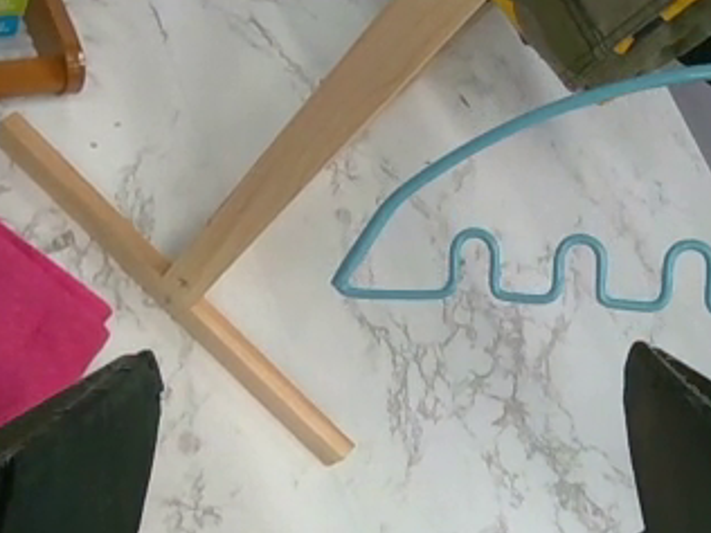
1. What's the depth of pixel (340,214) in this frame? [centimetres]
That's 61.1 centimetres.
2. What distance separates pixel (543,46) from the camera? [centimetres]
Looks like 53.8 centimetres.
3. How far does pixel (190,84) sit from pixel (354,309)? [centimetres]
Roughly 18.6 centimetres.
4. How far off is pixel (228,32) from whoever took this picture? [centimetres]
The camera is 62.8 centimetres from pixel (228,32).
